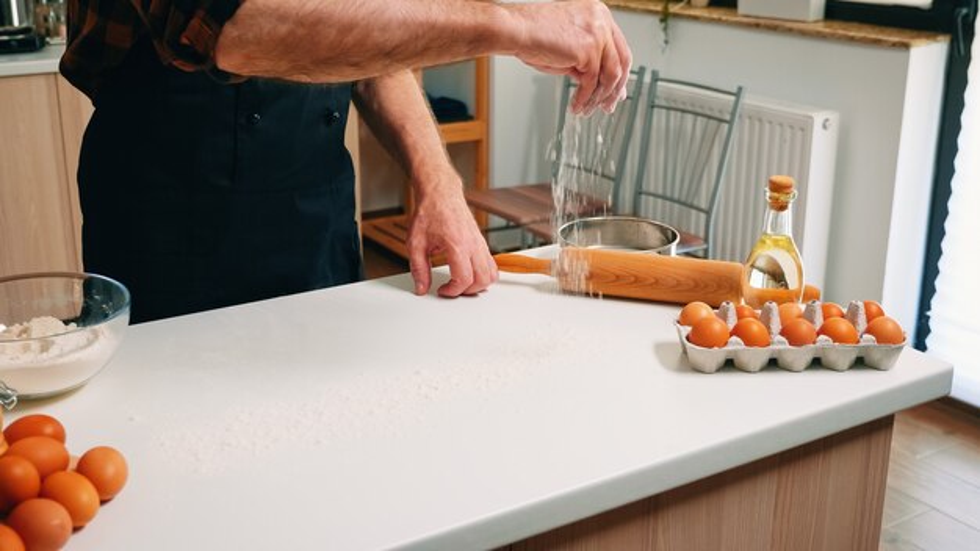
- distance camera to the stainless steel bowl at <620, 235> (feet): 7
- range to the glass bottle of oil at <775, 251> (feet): 7
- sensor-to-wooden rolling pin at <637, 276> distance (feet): 7
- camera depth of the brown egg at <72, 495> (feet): 5
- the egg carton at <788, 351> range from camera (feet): 6
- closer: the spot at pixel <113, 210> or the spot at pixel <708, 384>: spot at pixel <708, 384>
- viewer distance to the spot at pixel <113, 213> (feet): 7
